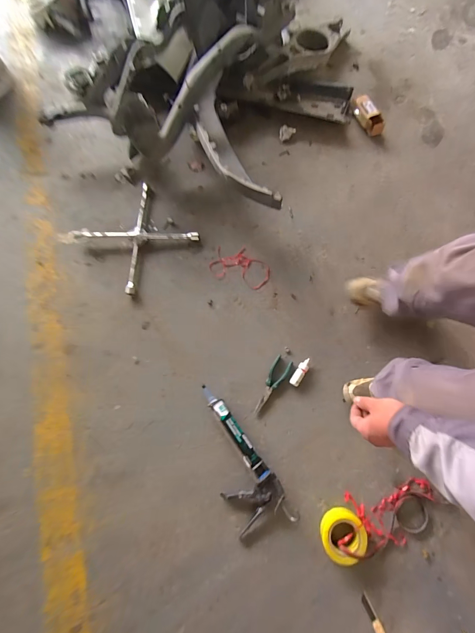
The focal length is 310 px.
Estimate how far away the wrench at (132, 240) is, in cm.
110.8
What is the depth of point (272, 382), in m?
0.96
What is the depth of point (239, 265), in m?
1.08
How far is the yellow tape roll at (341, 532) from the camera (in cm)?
82.9
